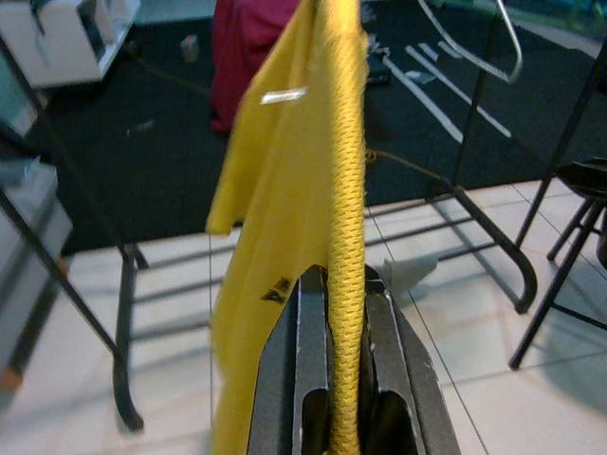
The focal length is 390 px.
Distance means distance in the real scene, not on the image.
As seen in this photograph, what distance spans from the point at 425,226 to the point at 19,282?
106.4cm

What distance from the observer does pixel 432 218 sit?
1.21 metres

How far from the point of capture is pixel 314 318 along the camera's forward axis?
0.240 feet

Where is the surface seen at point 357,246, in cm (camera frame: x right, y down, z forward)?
(1.0, 0.4, 7.9)

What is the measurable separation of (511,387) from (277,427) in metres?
0.94

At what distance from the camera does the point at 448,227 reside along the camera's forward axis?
117.1 cm

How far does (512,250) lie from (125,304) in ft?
3.11

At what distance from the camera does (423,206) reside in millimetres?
1236

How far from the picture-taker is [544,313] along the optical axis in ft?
2.64

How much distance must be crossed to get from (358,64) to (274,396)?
0.08m

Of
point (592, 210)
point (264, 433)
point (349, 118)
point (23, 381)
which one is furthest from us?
point (23, 381)

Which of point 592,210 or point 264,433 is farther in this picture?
point 592,210

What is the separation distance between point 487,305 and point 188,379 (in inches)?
29.20

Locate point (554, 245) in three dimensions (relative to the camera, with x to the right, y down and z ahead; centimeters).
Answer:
(70.8, 5.2, 109.8)

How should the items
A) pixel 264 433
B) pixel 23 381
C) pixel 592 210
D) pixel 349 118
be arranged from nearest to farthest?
1. pixel 264 433
2. pixel 349 118
3. pixel 592 210
4. pixel 23 381

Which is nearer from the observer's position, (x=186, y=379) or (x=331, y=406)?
(x=331, y=406)

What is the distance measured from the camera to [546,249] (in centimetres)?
109.2

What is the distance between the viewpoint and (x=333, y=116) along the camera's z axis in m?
0.09

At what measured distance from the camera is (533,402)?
806mm

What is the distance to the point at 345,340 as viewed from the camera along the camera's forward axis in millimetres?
74

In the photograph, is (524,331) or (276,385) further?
(524,331)

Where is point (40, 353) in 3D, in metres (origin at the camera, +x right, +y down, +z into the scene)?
(-0.655, 0.311, 0.947)

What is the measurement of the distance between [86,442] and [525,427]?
0.89m
